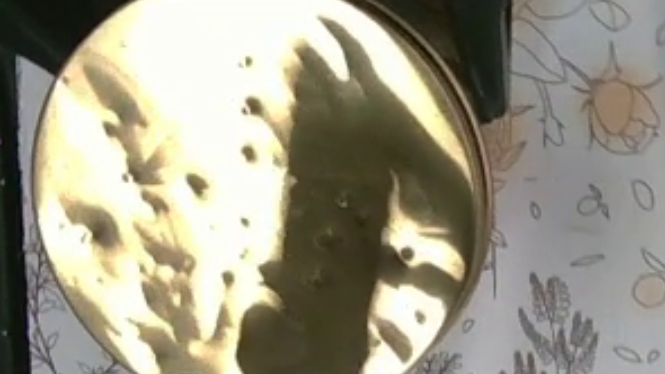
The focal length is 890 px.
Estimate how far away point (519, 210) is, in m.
0.23
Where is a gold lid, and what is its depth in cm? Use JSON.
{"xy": [260, 172], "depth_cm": 15.4}
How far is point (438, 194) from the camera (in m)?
0.15
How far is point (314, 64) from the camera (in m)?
0.15
